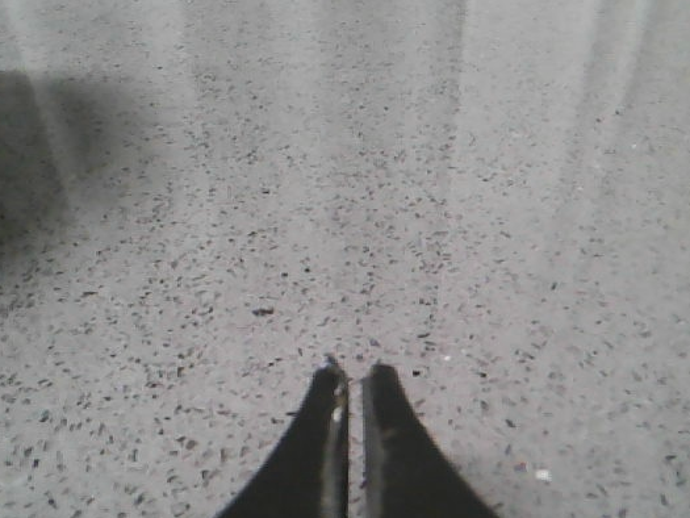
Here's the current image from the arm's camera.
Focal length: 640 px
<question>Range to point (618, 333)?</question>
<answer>~18.1 cm.</answer>
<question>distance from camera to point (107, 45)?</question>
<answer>~36.0 cm.</answer>
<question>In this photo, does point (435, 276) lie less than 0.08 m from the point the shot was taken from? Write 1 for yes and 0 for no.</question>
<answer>0</answer>
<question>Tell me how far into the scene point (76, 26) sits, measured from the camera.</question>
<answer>~38.4 cm.</answer>
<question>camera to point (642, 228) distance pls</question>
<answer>~22.0 cm.</answer>
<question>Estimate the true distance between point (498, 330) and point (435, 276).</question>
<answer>~2.8 cm.</answer>
